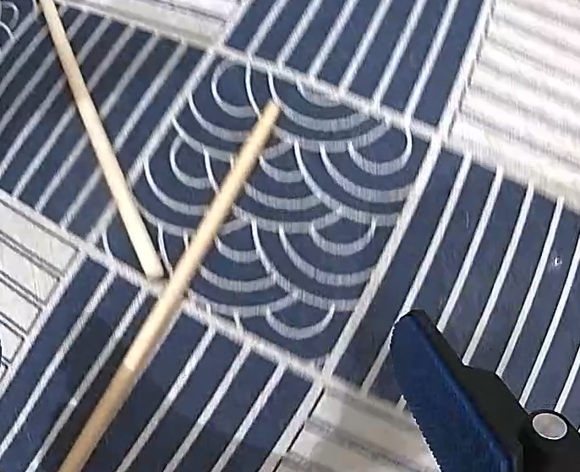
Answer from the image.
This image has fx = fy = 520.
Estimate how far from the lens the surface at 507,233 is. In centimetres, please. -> I'd say 13.8cm.
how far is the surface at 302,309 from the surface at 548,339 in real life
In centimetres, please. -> That's roughly 7.0cm.
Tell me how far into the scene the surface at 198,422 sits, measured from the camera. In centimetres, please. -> Looks like 12.8cm.
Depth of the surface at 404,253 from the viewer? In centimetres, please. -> 13.8cm or so.
